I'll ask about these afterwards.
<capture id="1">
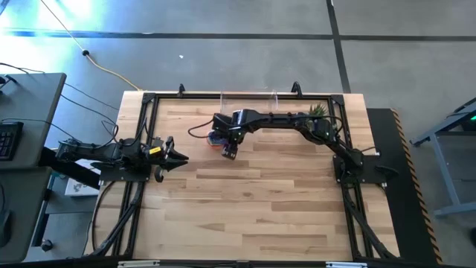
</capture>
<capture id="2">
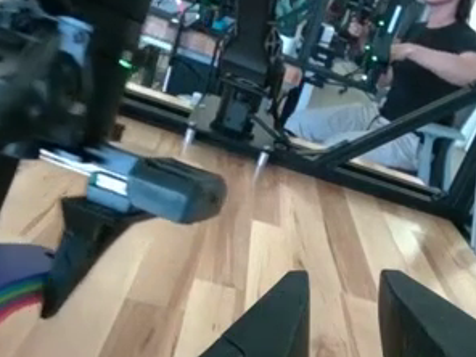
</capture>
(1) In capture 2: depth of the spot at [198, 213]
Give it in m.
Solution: 0.238 metres or so.
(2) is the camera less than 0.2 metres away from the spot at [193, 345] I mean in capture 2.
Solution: no
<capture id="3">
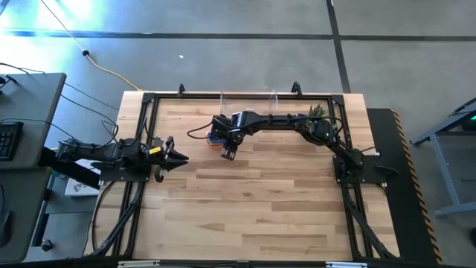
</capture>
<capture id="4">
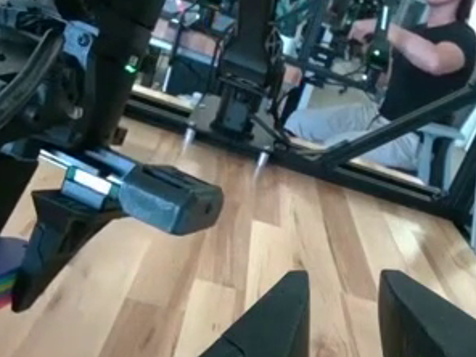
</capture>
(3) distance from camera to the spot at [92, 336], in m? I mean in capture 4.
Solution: It's 0.338 metres away.
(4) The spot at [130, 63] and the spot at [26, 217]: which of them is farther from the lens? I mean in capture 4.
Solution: The spot at [26, 217] is farther.
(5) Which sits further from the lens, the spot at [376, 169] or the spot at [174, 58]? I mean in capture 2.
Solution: Farther: the spot at [174, 58]
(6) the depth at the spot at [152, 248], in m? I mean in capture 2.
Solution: The camera is 0.458 metres from the spot at [152, 248].
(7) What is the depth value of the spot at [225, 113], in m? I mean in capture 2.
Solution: About 0.753 metres.
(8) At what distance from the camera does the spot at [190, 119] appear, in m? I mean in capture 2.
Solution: Maybe 0.769 metres.
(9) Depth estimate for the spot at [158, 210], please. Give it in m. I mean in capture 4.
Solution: Around 0.230 metres.
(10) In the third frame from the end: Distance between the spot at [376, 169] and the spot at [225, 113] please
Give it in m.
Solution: roughly 0.263 metres
